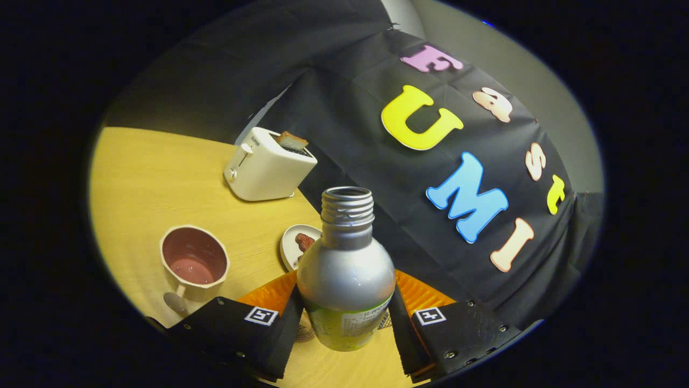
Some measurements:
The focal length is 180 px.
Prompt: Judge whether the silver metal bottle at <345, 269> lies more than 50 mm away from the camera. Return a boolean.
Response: True

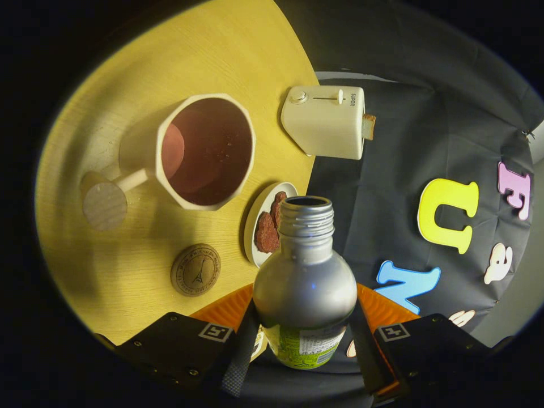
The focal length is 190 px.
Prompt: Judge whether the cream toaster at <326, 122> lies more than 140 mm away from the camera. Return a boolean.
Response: True

